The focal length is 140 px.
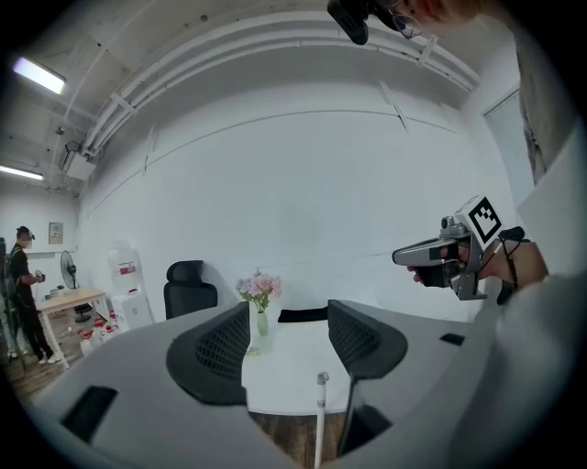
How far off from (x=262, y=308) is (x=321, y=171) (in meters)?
0.847

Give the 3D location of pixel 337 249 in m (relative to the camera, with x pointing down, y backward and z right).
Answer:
(0.091, -0.812, 0.278)

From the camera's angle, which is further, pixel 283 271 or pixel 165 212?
pixel 165 212

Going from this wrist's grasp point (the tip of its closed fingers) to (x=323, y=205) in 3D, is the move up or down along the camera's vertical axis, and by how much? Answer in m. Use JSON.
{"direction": "up", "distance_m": 0.231}

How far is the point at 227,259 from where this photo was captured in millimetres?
867

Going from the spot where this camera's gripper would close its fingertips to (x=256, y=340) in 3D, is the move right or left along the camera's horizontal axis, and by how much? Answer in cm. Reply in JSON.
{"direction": "left", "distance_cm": 18.2}

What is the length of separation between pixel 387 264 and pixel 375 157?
0.734m

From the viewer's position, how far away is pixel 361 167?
808 mm

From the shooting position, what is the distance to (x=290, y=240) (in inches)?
32.87

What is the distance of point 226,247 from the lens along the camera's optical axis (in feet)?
2.851

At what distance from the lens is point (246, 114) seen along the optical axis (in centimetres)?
88.2

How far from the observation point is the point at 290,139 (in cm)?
84.7

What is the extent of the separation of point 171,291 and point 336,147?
61.59 inches

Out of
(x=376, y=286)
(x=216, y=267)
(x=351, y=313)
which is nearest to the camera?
(x=351, y=313)

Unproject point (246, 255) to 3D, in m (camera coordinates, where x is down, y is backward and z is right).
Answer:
(0.132, -0.856, -0.293)

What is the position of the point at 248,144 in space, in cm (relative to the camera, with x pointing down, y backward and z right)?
(-65.5, -87.1, -31.7)

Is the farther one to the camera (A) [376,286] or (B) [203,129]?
(B) [203,129]

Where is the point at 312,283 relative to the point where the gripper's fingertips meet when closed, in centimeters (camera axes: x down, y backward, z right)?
(24.9, -71.1, 11.6)

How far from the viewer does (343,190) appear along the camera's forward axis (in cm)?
81.5

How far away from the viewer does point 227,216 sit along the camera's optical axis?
872 mm

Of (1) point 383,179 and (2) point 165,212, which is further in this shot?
(2) point 165,212

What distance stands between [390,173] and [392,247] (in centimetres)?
51.0

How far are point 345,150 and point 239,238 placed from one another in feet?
3.012

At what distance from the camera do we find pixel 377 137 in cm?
80.4

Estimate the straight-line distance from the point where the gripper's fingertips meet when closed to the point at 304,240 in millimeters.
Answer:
722

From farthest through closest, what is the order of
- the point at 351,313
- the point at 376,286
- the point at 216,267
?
the point at 216,267
the point at 376,286
the point at 351,313

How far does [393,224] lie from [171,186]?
172.8 cm
